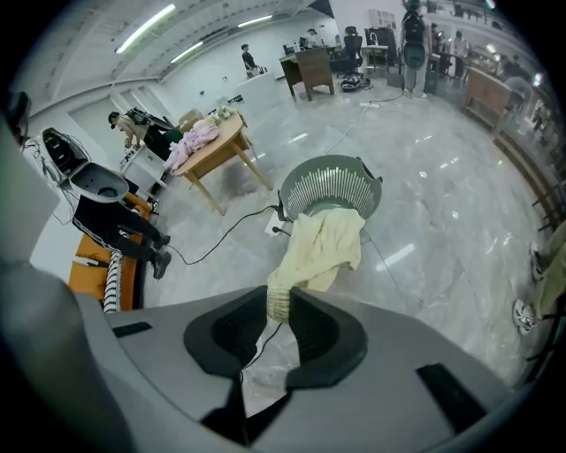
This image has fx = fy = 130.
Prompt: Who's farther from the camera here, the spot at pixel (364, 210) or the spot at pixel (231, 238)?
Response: the spot at pixel (231, 238)

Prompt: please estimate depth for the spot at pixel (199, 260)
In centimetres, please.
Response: 89.7 cm

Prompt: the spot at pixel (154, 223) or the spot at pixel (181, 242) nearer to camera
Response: the spot at pixel (181, 242)

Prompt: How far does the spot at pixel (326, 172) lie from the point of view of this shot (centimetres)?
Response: 55.5 cm

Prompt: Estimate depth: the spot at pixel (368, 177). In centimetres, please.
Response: 43.2 cm

